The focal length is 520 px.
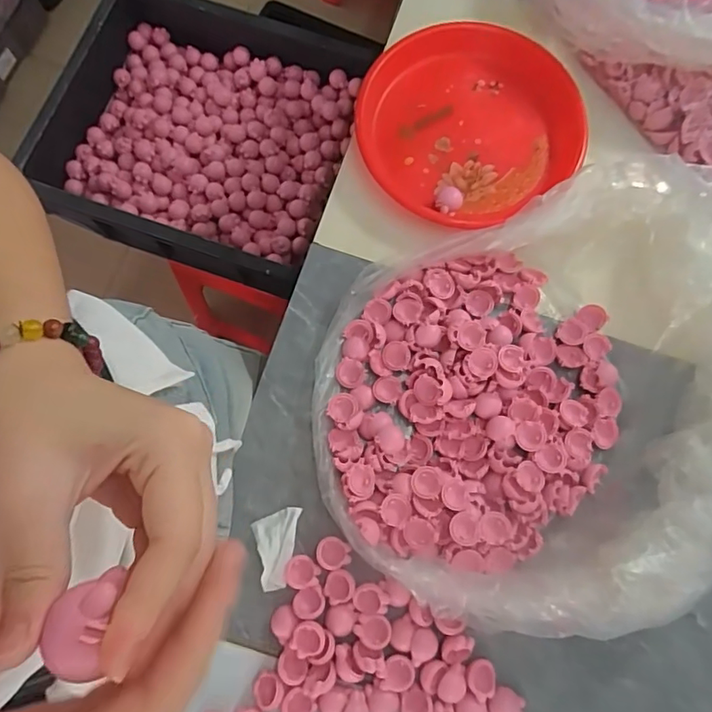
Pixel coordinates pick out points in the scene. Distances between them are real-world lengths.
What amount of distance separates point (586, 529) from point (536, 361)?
0.171m

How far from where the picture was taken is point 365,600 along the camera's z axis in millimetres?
487

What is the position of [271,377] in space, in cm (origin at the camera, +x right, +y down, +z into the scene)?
(-8.9, 2.3, 55.4)

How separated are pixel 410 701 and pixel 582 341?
0.389 metres

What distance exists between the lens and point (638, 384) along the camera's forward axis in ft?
1.825

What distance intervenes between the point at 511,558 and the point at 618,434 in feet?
0.560

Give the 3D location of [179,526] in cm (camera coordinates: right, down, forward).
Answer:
(-5.9, 5.7, 17.5)

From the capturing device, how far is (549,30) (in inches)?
24.96

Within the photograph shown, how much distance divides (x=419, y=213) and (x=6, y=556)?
1.628ft

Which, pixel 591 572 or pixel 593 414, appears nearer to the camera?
pixel 591 572

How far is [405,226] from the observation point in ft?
1.901

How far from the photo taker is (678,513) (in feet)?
1.461

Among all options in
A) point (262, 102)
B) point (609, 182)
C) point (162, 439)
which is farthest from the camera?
point (262, 102)

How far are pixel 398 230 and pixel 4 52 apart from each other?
142.0 cm

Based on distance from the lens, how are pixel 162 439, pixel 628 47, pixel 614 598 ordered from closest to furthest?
pixel 162 439 < pixel 614 598 < pixel 628 47

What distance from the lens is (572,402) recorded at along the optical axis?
0.538 metres

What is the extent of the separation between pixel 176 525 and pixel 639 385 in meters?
0.526

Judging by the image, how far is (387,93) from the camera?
2.054 feet

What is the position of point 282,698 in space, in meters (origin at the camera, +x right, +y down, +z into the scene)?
(-0.066, 0.305, 0.465)

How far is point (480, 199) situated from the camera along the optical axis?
60.5 centimetres

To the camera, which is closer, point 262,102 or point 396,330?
point 396,330

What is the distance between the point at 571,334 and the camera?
561mm
